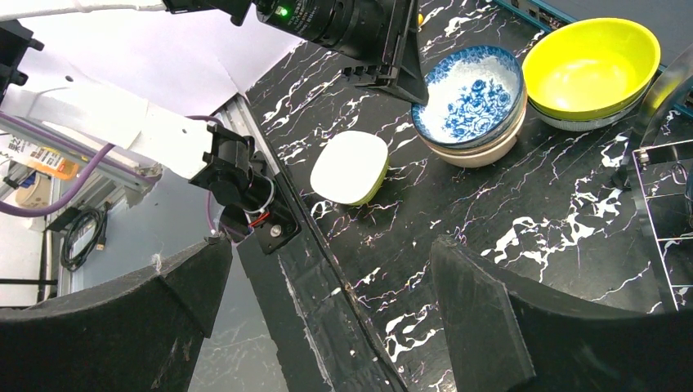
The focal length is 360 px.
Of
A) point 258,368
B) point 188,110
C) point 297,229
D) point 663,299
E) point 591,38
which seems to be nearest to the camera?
point 663,299

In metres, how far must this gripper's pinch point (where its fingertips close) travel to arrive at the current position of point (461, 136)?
0.278

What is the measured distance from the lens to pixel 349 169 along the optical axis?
18.55 inches

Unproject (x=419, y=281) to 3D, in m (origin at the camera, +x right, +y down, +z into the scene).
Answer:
(0.084, 0.095, 0.412)

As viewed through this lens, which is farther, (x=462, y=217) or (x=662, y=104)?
(x=462, y=217)

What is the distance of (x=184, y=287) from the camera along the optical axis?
0.106 metres

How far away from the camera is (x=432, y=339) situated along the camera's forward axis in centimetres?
37.9

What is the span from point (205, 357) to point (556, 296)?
54.0 cm

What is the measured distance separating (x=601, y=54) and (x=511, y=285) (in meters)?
0.402

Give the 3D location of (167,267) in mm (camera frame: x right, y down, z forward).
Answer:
(-52, 20, 102)

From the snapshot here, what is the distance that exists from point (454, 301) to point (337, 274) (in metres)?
0.362

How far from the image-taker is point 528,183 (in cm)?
40.0

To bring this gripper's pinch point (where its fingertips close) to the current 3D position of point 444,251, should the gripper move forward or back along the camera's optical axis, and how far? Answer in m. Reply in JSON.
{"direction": "back", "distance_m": 0.021}

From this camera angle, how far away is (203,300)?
0.121 m

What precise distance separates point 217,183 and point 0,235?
2.608 meters

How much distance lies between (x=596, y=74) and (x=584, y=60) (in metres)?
0.020

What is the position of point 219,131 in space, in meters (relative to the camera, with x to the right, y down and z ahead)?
(-0.170, -0.090, 0.470)

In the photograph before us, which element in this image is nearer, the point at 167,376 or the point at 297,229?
the point at 167,376

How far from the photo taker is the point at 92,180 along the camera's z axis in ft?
2.815

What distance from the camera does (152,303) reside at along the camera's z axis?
0.290 feet

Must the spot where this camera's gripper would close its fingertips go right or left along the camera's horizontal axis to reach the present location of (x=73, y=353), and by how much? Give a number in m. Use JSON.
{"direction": "left", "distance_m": 0.041}

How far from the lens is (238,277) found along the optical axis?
0.544 m

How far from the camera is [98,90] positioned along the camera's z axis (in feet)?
1.221

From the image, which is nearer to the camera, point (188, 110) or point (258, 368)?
point (258, 368)

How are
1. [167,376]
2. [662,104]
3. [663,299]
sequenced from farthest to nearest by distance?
1. [663,299]
2. [662,104]
3. [167,376]

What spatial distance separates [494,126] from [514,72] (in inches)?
2.50

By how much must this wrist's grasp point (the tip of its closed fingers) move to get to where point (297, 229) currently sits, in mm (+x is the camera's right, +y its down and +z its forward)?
(-65, 27, 376)
